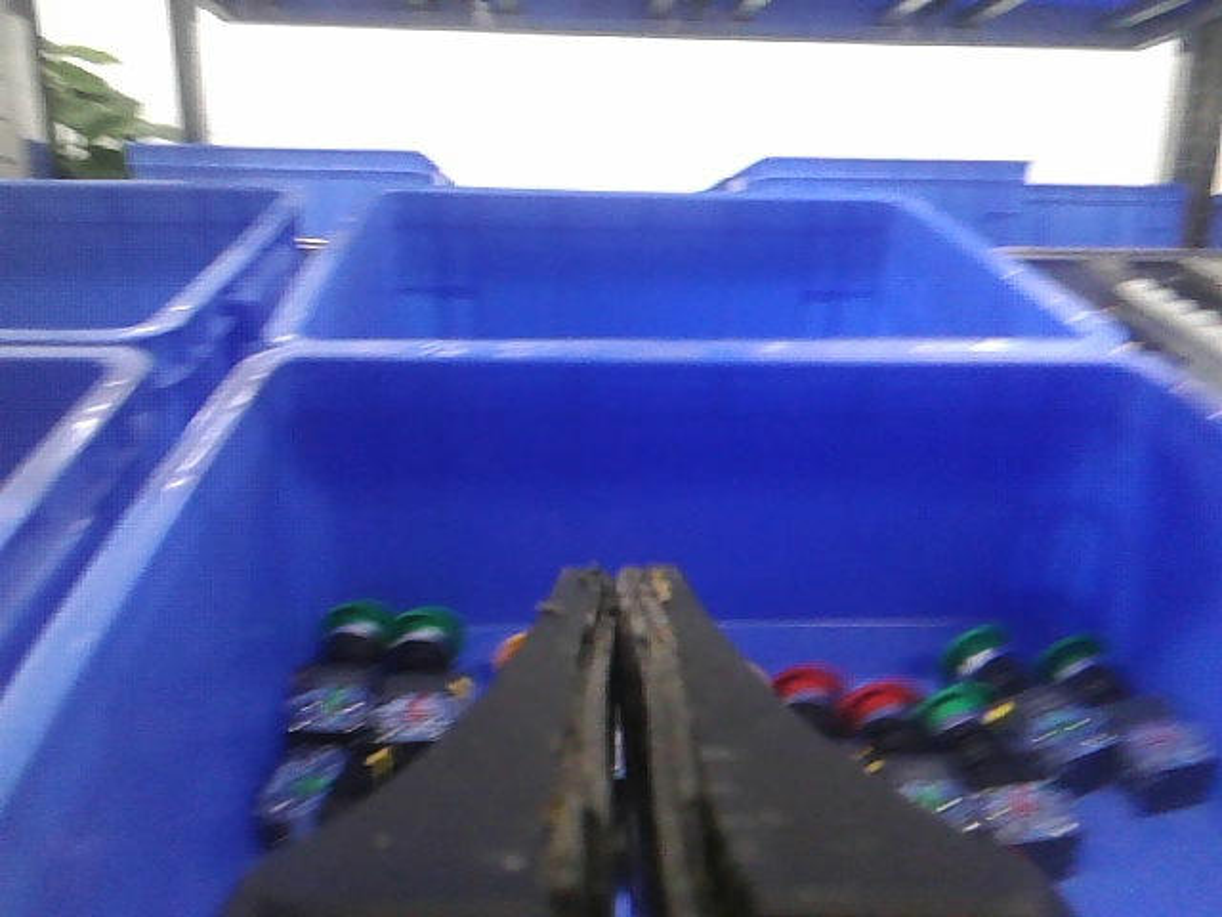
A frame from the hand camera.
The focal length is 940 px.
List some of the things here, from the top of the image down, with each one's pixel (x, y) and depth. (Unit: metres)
blue plastic bin: [335, 184]; 1.293 m
blue plastic bin: [455, 262]; 0.707 m
blue plastic bin: [191, 277]; 0.711 m
blue plastic bin: [77, 444]; 0.354 m
blue plastic bin: [858, 509]; 0.474 m

